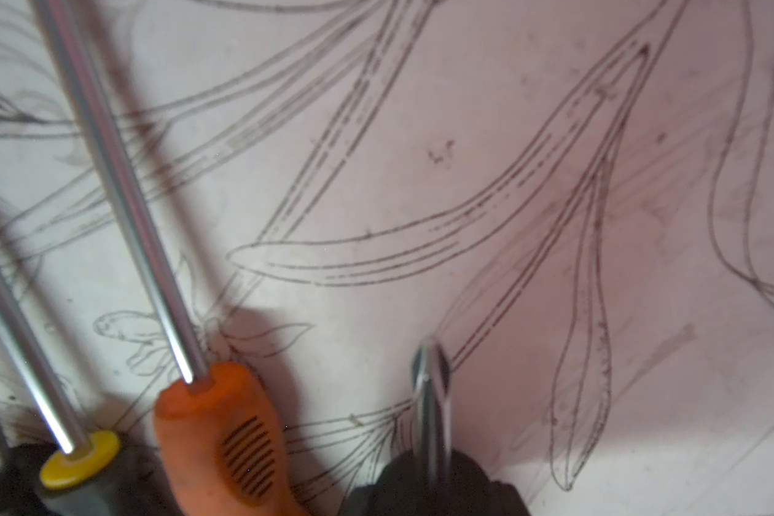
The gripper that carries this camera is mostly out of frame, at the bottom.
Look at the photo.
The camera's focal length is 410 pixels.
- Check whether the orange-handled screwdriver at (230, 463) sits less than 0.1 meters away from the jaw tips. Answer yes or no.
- Yes
